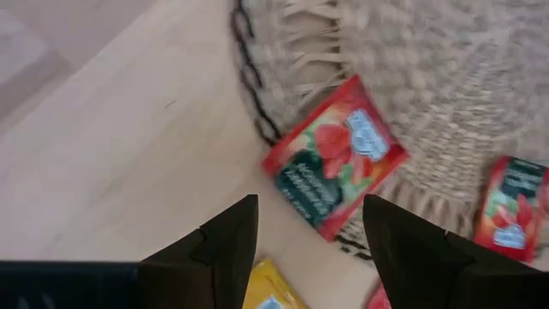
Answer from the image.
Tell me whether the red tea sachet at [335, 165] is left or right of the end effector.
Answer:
right
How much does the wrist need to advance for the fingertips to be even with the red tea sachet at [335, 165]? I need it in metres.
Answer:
0.05
